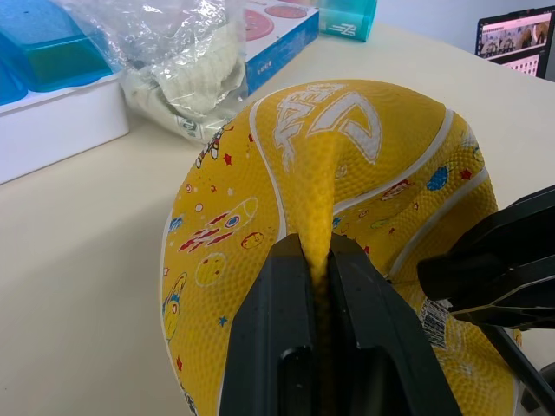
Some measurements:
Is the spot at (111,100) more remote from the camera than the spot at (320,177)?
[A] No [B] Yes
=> B
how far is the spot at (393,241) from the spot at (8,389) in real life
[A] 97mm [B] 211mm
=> B
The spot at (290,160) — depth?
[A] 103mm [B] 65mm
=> A
